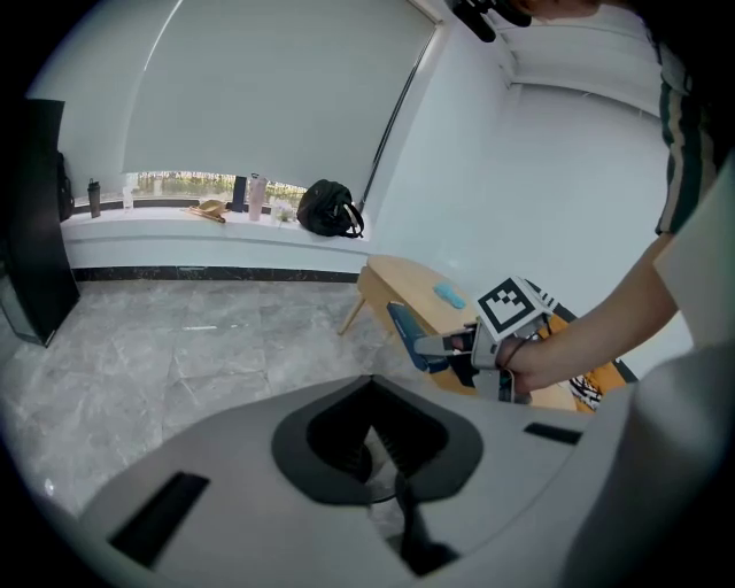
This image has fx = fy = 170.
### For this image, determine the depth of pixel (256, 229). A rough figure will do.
The depth is 86 cm.

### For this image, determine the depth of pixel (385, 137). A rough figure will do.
The depth is 106 cm.

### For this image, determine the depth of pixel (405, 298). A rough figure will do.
The depth is 52 cm.

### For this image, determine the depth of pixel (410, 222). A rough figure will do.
The depth is 138 cm.

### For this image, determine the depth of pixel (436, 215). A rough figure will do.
The depth is 147 cm.

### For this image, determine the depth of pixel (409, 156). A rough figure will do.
The depth is 103 cm.

